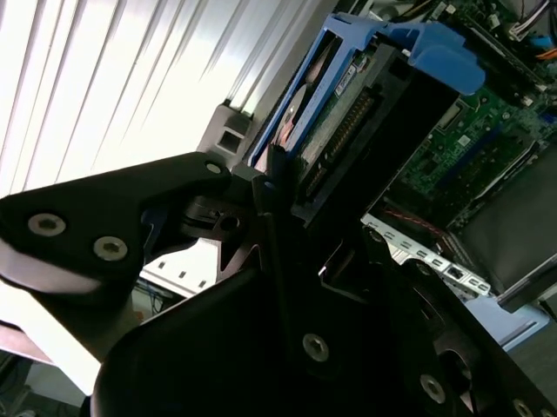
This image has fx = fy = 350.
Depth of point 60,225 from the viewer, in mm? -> Around 70 mm.
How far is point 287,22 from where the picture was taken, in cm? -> Around 40.2 cm.
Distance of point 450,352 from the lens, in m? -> Around 0.104 m.
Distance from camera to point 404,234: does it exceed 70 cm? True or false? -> False.
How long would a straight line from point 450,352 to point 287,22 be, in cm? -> Around 39.8 cm.
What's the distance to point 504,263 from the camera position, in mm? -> Around 421 mm.
